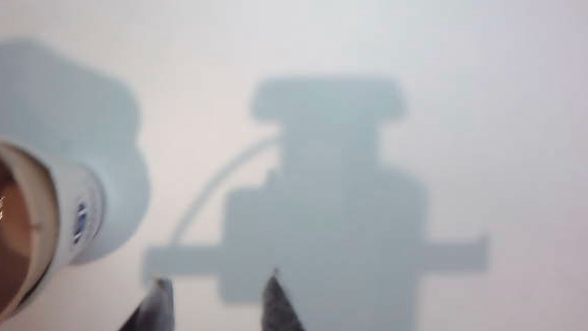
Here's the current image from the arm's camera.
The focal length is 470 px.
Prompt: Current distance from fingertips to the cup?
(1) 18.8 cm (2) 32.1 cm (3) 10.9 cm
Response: 1

